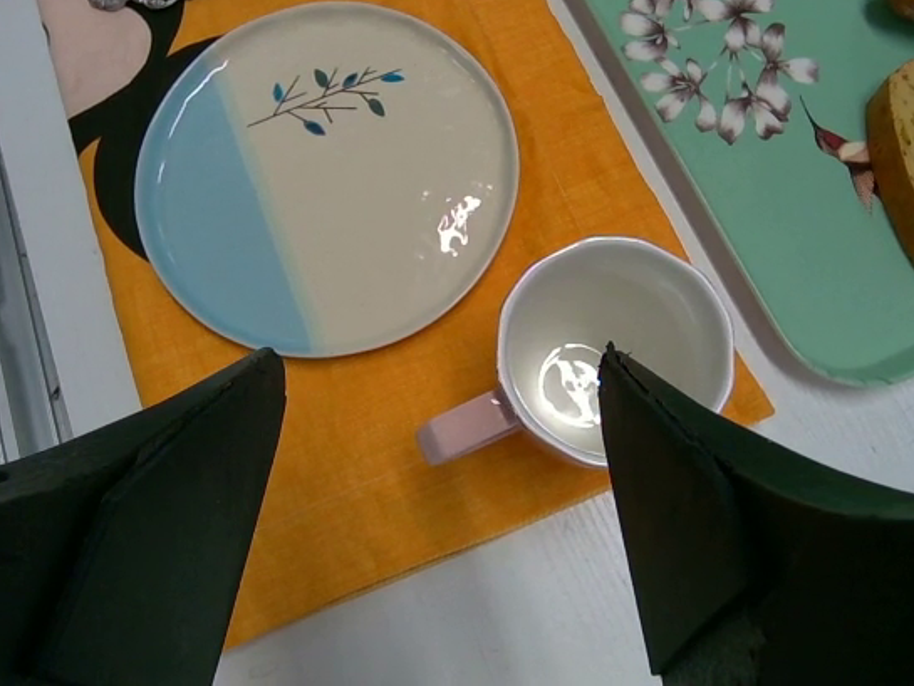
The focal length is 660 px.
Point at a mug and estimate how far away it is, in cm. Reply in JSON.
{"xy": [619, 291], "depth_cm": 25.8}
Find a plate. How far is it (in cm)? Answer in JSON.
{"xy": [327, 170], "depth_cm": 36.2}
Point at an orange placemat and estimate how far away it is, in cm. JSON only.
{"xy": [358, 514], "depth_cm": 31.6}
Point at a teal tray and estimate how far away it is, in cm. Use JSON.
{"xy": [730, 44], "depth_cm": 38.4}
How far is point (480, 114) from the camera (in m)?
0.367
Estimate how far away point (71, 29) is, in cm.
40.1
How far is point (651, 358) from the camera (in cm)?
27.3
